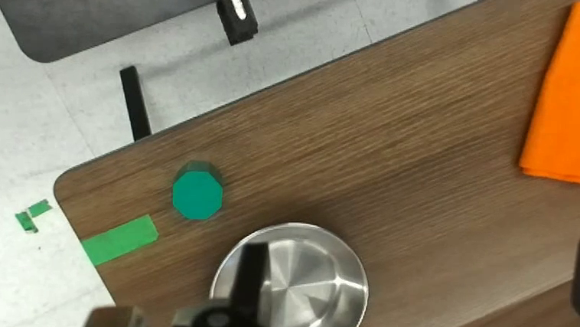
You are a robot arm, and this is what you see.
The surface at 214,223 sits 485 mm from the camera.
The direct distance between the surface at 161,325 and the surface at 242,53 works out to 745 mm.
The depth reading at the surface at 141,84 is 1143 mm.
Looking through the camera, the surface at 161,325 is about 497 mm away.
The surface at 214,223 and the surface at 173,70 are 719 mm apart.
